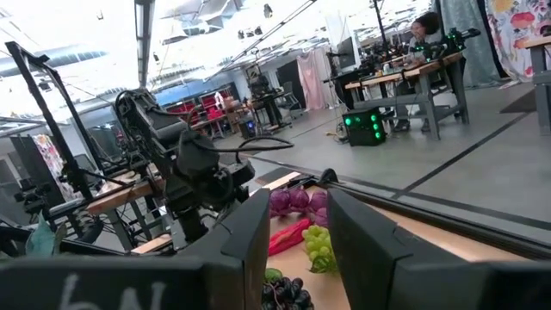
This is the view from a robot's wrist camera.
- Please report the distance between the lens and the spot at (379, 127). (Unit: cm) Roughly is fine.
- Maybe 362 cm.
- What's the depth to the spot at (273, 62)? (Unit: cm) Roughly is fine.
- It's about 628 cm away.
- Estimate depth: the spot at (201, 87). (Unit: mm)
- Depth: 5988 mm.
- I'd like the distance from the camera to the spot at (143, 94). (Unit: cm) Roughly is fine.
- I'd estimate 66 cm.
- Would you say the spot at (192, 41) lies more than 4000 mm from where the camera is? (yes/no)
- yes
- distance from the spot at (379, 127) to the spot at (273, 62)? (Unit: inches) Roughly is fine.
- 136 in
